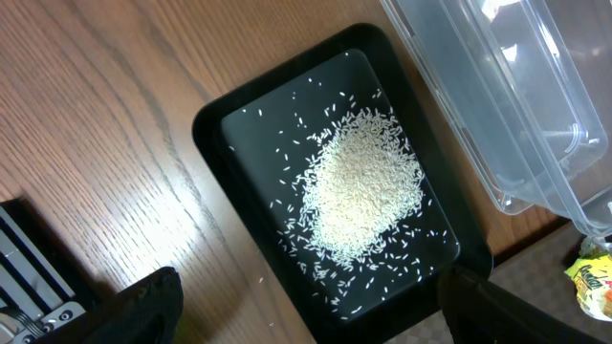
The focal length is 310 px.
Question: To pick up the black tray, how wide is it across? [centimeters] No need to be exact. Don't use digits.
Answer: twenty centimetres

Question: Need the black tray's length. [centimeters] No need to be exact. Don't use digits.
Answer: twenty-nine centimetres

